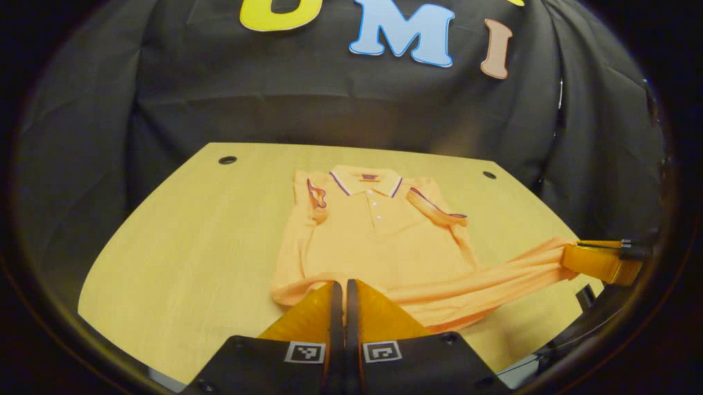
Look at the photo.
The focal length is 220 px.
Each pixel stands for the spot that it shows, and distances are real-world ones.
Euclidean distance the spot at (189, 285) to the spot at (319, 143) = 0.688 m
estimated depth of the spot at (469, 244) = 0.388 m
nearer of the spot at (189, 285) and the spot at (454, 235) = the spot at (189, 285)
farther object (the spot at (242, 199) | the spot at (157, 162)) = the spot at (157, 162)
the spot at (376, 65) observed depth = 0.632 m
